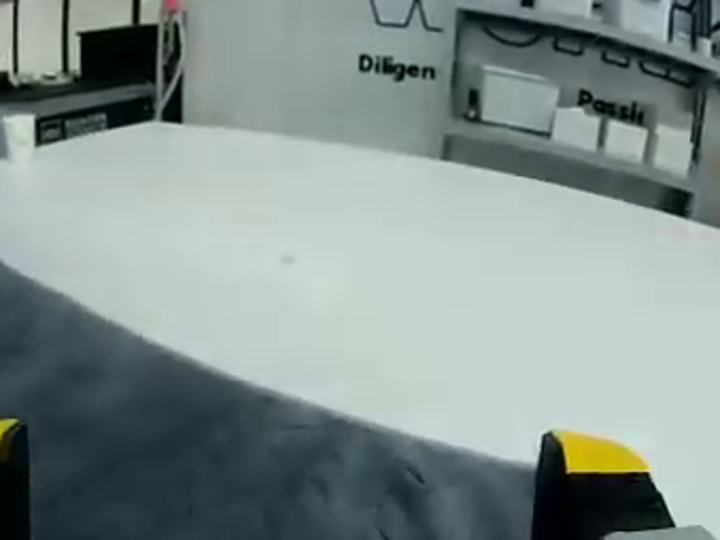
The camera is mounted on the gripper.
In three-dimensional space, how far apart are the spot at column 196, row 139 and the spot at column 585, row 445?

Roughly 37.5 inches.

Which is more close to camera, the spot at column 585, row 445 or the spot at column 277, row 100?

It's the spot at column 585, row 445.

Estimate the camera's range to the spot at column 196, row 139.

Looks like 35.3 inches.

